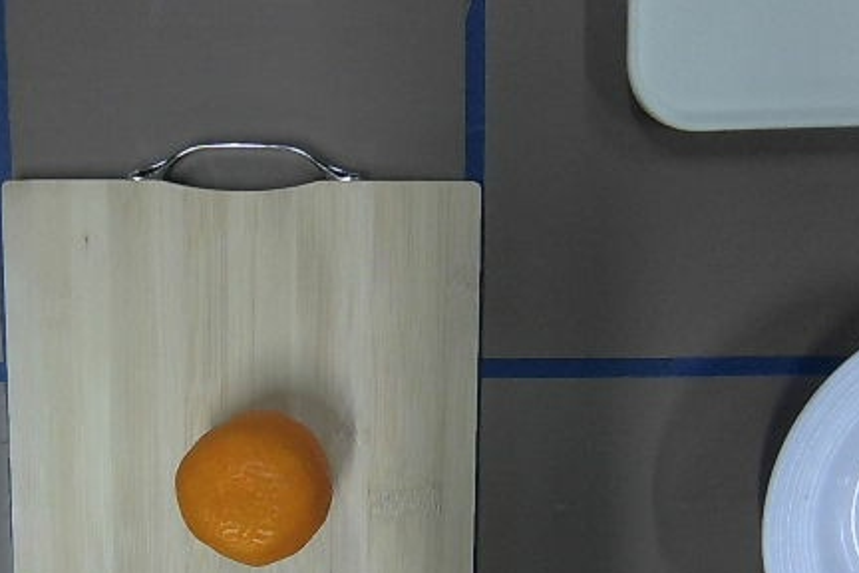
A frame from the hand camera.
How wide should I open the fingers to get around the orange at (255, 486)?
69 mm
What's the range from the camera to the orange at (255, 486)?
408 mm
